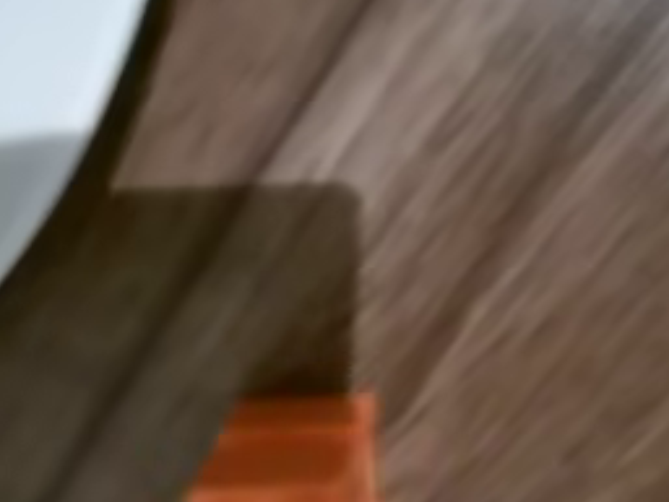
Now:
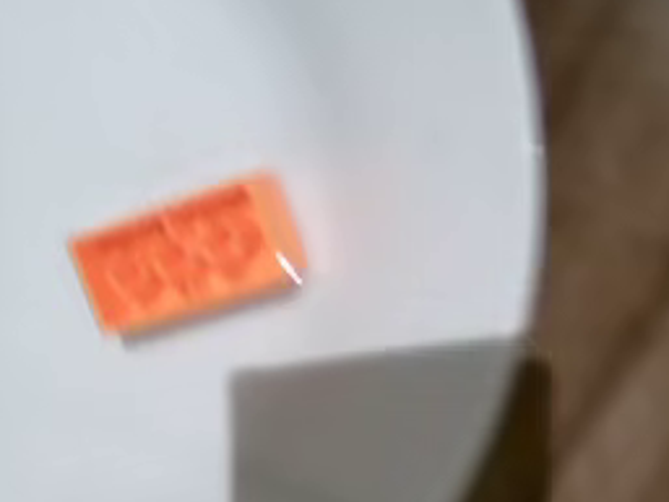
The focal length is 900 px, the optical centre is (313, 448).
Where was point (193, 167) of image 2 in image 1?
out of view
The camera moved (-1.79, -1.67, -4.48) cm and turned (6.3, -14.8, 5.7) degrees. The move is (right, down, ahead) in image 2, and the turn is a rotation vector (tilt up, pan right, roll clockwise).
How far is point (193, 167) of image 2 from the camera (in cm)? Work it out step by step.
Match in image 1: out of view, so can't triangulate
Depth by eye ≈ 15.7 cm
